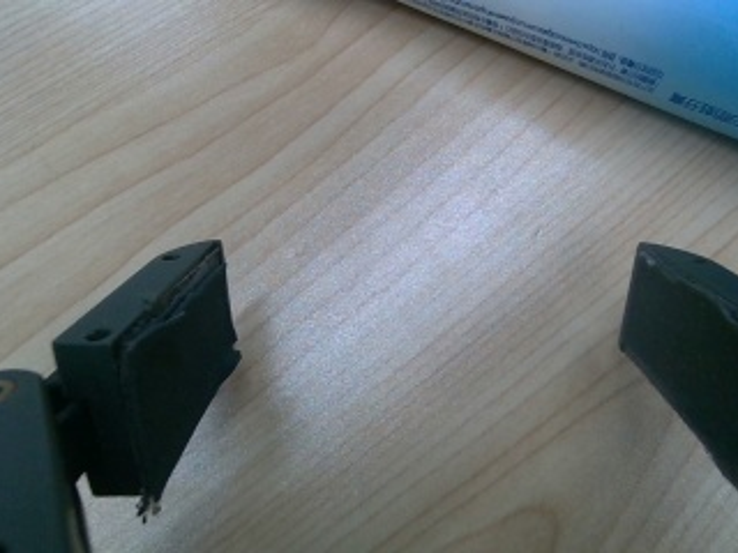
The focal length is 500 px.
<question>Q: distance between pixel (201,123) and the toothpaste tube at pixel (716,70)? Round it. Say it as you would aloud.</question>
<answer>Five inches</answer>
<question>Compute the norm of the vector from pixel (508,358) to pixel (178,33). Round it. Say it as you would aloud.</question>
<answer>Five inches</answer>
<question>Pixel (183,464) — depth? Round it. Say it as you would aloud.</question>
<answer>Four inches</answer>
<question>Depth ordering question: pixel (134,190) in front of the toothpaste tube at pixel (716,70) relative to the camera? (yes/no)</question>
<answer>No</answer>
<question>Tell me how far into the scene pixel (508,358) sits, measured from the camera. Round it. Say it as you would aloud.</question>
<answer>Four inches</answer>
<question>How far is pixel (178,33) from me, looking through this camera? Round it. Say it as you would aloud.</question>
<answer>Six inches</answer>
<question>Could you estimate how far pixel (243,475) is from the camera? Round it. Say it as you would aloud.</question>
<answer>Four inches</answer>
